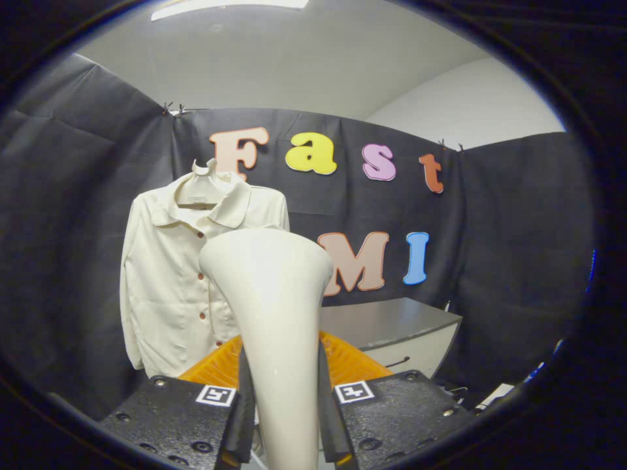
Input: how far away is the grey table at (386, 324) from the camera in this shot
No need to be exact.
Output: Estimated at 49 centimetres.
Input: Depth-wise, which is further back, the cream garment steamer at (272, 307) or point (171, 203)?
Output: The more distant is point (171, 203).
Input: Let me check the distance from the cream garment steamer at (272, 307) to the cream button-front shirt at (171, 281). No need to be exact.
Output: Looks like 39 centimetres.
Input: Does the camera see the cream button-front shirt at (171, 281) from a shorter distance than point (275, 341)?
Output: No
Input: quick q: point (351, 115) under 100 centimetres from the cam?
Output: No
